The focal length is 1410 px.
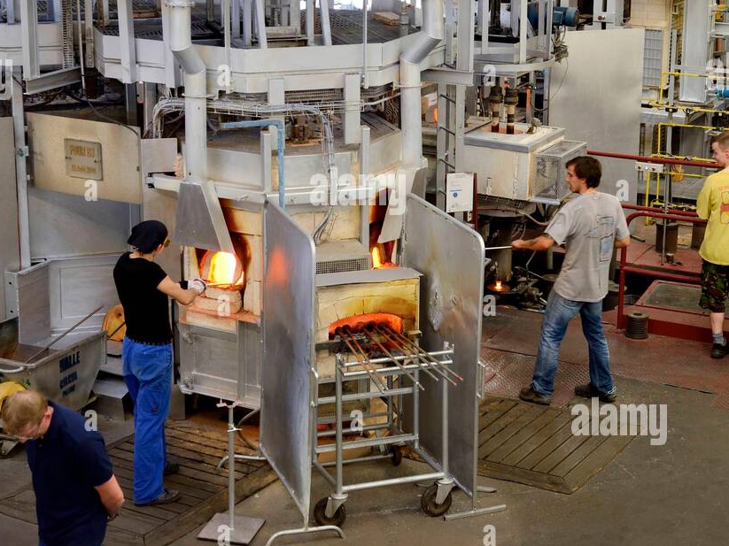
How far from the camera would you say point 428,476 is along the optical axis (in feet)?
25.0

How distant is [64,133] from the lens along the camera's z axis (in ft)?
29.7

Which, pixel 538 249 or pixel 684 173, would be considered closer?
pixel 538 249

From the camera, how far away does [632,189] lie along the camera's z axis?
41.6 ft

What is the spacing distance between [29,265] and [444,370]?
330cm

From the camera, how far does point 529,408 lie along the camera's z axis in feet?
29.5

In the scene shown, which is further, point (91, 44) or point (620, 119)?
point (620, 119)

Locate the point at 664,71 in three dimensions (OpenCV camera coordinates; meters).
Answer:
(3.04, -2.05, 14.21)

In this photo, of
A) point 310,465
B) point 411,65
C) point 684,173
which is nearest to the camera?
point 310,465

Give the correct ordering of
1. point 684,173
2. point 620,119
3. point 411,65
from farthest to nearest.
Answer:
point 684,173 > point 620,119 > point 411,65

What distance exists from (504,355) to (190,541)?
3238 millimetres

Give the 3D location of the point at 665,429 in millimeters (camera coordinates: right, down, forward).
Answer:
(1850, 962, 8672)

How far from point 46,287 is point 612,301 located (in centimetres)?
474

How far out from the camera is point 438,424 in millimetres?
7979

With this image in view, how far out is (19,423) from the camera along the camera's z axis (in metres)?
5.52

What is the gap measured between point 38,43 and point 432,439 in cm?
362

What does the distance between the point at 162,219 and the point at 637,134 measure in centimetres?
480

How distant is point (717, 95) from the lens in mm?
14510

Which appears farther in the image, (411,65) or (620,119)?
(620,119)

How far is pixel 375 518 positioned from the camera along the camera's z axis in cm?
765

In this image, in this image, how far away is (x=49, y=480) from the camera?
18.9 feet

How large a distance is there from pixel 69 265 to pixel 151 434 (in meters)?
2.23

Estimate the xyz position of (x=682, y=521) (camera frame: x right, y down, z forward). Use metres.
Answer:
(1.69, 1.33, 7.54)
